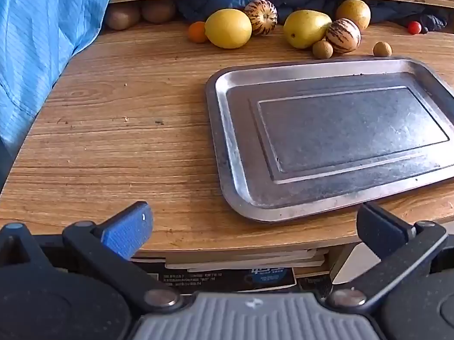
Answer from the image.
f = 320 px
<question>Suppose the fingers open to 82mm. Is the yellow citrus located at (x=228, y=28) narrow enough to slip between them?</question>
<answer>Yes</answer>
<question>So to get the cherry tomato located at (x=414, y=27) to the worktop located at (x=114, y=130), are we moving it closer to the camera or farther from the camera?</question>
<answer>Closer</answer>
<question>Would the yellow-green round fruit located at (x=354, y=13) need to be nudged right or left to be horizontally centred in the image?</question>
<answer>Left</answer>
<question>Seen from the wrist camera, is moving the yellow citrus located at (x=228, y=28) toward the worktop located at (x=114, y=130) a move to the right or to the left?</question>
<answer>Left</answer>
